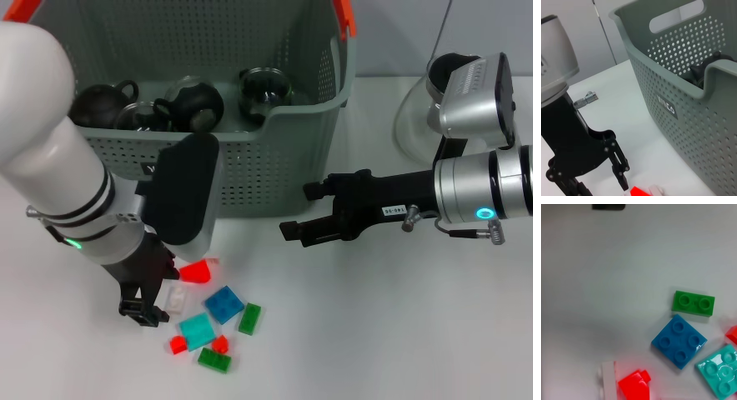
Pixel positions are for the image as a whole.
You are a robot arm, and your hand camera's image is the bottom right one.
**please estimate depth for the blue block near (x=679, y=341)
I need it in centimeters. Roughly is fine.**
19 centimeters

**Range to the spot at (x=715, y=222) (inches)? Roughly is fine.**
9 inches

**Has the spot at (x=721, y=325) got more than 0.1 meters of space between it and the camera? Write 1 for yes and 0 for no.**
1

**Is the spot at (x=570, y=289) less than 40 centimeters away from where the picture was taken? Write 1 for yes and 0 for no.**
1

